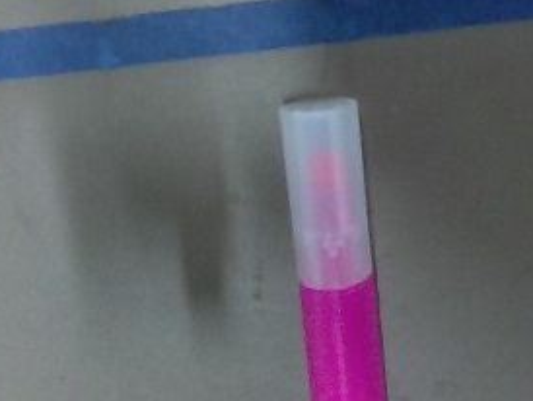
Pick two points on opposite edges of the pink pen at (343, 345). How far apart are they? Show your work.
True size ~ 1.5 cm
Edge pixels: (306, 349), (380, 342)
Size in the image = sqrt((380 - 306)**2 + (349 - 342)**2) = 74 px
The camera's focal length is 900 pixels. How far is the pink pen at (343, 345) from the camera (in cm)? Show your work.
Depth = focal length * true size / size in the image = 900 * 1.5 / 74 = 18.2 cm
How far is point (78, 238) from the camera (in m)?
0.189
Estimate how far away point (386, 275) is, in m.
0.191
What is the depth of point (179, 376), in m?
0.195
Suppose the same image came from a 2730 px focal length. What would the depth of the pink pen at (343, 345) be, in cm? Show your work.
Depth = focal length * true size / size in the image = 2730 * 1.5 / 74 = 55.3 cm
